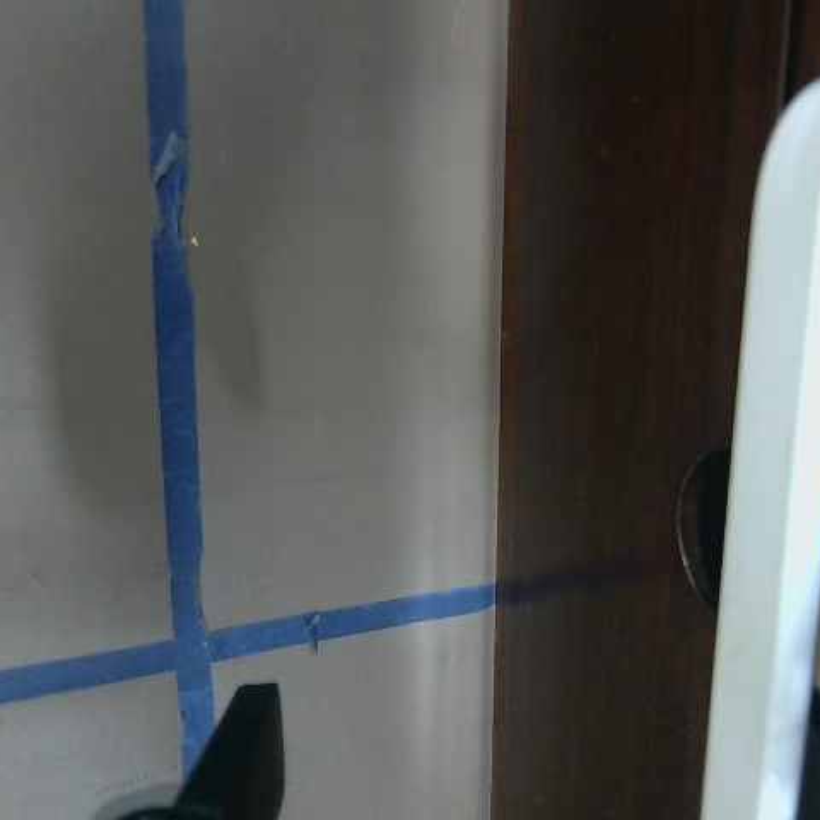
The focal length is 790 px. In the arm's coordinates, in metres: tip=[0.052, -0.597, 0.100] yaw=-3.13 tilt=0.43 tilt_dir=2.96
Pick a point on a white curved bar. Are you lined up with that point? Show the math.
White curved bar: pixel (793, 427)
Going straight down, the gripper lands at: (359, 535)
Error right in the picture ≈ 0.019 m
Error up in the picture ≈ 0.063 m
Picture right, in the arm's axes = (cos(yaw), sin(yaw)) = (cos(-3.13), sin(-3.13)) = (-1.000, -0.012)
Picture up, in the arm's axes = (-sin(yaw), cos(yaw)) = (0.012, -1.000)
Move = error right * picture right + error up * picture up = 0.019 * (-1.000, -0.012) + 0.063 * (0.012, -1.000) = (-0.018, -0.063) m
Target = tip + move = (0.052, -0.597) + (-0.018, -0.063) = (0.034, -0.660) m
Distance to move = sqrt((-0.018)^2 + (-0.063)^2) = 0.066 m
Lined up (within 0.02 m)? 0.066 >= 0.02, so no
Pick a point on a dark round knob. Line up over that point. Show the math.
Dark round knob: pixel (701, 530)
Going straight down, the gripper lands at: (359, 535)
Error right in the picture ≈ 0.047 m
Error up in the picture ≈ 0.027 m
Picture right, in the arm's axes = (cos(yaw), sin(yaw)) = (cos(-3.13), sin(-3.13)) = (-1.000, -0.012)
Picture up, in the arm's axes = (-sin(yaw), cos(yaw)) = (0.012, -1.000)
Move = error right * picture right + error up * picture up = 0.047 * (-1.000, -0.012) + 0.027 * (0.012, -1.000) = (-0.047, -0.028) m
Target = tip + move = (0.052, -0.597) + (-0.047, -0.028) = (0.005, -0.625) m
Distance to move = sqrt((-0.047)^2 + (-0.028)^2) = 0.055 m
Lined up already (within 0.02 m)? 0.055 >= 0.02, so no
